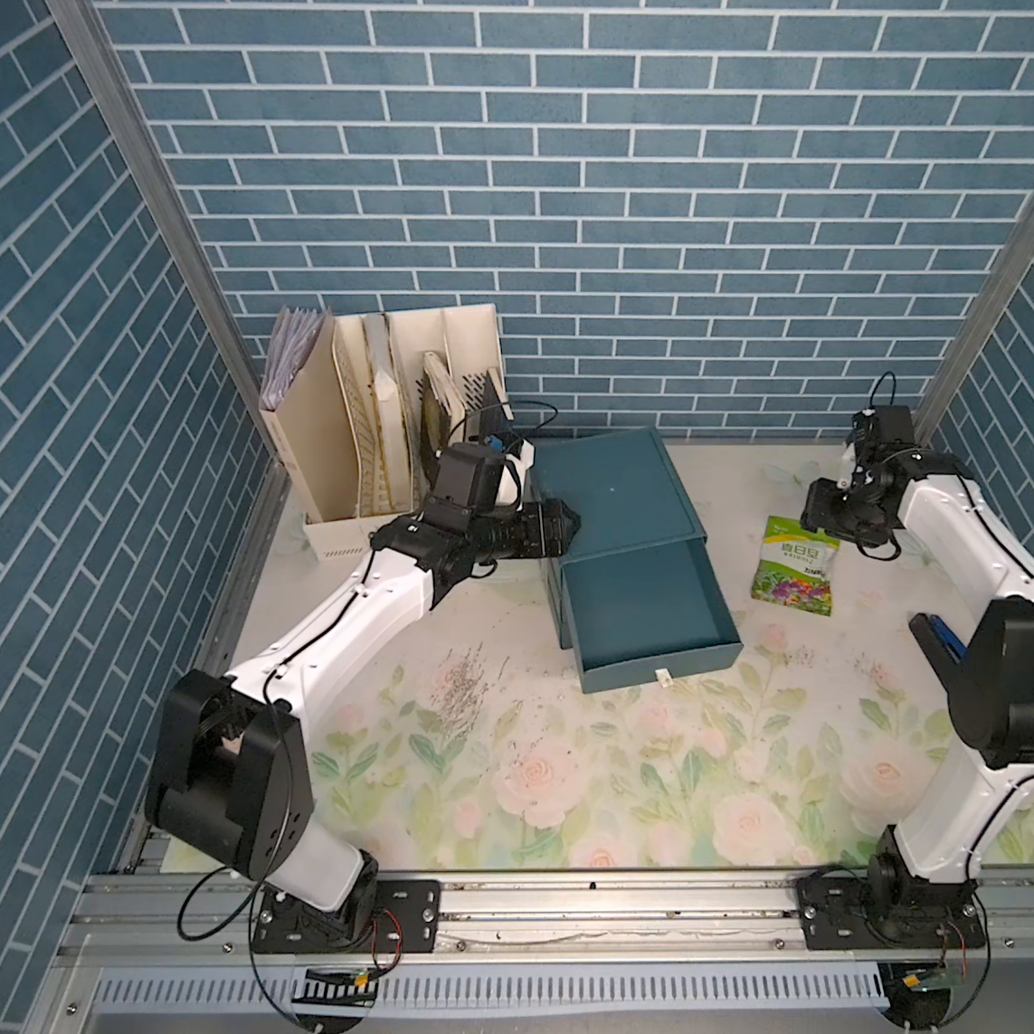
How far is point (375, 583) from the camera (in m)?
0.559
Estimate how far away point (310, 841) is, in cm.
55.5
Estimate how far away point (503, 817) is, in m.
0.824
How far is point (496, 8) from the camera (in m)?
0.747
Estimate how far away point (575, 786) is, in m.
0.849
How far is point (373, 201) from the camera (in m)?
0.923
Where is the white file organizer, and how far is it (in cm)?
(351, 421), 104.1 cm
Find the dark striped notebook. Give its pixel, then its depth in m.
(479, 389), 1.175 m
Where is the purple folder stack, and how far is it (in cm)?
(297, 331), 95.6 cm
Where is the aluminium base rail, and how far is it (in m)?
(513, 953), 0.736 m
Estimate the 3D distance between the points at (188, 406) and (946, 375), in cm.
122.5
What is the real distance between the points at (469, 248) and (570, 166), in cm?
19.3
